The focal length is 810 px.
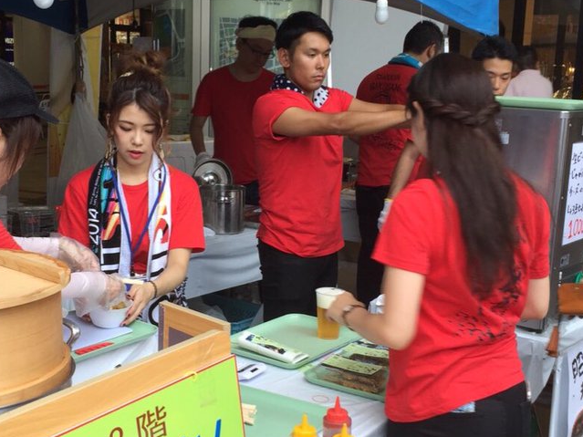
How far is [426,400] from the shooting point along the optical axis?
1.90 meters

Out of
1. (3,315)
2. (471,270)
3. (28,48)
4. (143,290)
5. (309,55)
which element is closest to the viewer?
(3,315)

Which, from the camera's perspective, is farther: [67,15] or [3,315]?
[67,15]

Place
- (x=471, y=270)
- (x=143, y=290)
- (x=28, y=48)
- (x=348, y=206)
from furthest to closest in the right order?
1. (x=28, y=48)
2. (x=348, y=206)
3. (x=143, y=290)
4. (x=471, y=270)

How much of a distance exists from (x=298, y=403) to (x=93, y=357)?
60 centimetres

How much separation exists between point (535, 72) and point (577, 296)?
3.56 meters

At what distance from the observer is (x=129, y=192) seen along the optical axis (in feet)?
8.56

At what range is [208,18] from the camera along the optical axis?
8097 millimetres

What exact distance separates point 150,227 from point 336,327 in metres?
0.68

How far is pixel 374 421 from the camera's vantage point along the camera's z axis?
6.67 ft

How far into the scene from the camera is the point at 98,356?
2210mm

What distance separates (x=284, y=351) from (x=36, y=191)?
26.0 ft

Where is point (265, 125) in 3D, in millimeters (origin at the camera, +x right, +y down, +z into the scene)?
(-106, -366, 3191)

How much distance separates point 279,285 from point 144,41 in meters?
3.16

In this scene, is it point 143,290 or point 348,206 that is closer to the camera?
point 143,290

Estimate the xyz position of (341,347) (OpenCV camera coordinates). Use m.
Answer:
(0.15, 0.40, 2.50)

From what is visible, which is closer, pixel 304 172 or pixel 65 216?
pixel 65 216

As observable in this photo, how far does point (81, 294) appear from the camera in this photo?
203 centimetres

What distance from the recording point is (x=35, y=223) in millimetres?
3982

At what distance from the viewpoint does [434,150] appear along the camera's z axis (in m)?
1.84

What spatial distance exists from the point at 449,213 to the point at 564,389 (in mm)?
1351

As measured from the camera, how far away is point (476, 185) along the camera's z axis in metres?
1.79

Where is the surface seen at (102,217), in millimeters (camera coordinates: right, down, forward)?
(-612, -3, 2576)
